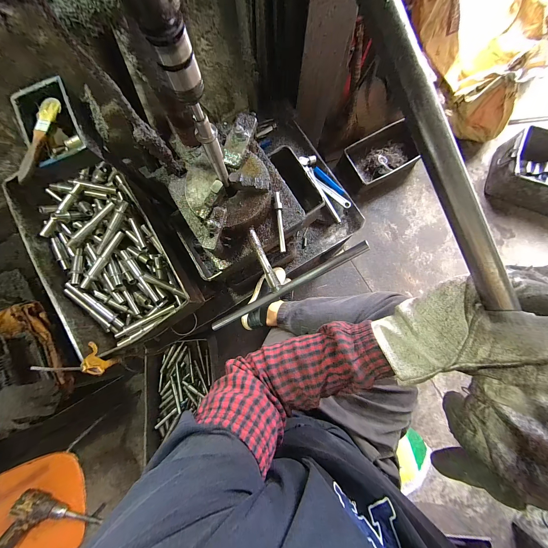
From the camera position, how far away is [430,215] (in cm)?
153.2

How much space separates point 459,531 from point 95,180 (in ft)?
7.364

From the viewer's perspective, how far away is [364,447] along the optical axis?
1.477 feet

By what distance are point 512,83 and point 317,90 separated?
3.709ft

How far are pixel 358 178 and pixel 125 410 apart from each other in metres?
1.989

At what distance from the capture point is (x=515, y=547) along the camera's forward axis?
3.957 ft

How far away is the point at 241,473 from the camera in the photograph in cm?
20.2

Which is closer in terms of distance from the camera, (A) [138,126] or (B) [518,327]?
(B) [518,327]

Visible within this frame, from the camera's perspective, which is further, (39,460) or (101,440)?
(101,440)

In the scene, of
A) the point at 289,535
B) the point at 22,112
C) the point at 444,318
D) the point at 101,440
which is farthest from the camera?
the point at 101,440

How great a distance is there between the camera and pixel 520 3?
1370 mm

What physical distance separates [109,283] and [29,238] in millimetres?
245

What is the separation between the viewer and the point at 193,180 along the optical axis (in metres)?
0.532

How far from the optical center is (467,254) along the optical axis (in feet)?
0.618

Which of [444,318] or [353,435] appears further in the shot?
[353,435]

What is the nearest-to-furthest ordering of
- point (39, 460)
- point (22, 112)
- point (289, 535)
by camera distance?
point (289, 535) < point (22, 112) < point (39, 460)

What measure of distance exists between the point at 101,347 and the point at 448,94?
7.715 ft

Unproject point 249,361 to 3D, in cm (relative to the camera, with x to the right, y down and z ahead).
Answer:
(-3.6, 12.7, 33.6)

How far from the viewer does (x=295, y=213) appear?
601 millimetres

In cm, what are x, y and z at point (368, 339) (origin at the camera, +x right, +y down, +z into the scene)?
(11.2, 7.7, 27.3)

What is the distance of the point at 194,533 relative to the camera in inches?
5.98

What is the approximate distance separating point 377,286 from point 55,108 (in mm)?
1504

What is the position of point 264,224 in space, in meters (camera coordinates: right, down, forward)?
(-0.024, -0.127, 0.594)
